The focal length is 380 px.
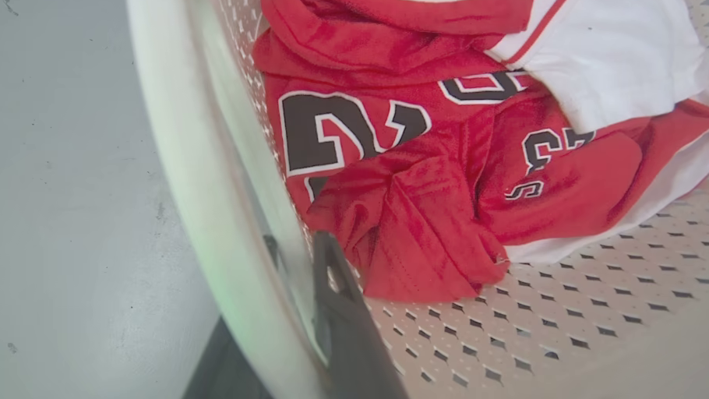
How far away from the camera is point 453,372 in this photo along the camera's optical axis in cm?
16.6

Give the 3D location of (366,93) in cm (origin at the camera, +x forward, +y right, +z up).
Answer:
(23.0, 0.6, 6.2)

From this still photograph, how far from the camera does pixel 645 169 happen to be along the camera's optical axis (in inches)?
9.35

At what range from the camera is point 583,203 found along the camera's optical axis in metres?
0.229

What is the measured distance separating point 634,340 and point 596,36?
0.172 metres

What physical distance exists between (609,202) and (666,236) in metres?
0.036

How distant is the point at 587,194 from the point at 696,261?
58 mm

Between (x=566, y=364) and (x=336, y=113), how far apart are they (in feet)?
0.542

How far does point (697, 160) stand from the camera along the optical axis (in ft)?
0.816

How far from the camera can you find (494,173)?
0.230 meters

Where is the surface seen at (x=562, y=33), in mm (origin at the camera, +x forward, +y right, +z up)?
(238, 119, 96)

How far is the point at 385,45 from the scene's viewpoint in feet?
0.720

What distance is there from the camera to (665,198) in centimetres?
24.5

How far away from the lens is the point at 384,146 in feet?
0.737

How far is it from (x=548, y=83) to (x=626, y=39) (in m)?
0.066

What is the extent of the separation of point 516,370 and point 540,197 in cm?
10.3

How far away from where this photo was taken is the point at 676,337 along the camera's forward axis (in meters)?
0.163

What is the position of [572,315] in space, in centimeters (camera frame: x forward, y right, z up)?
(19.2, 10.4, -5.6)
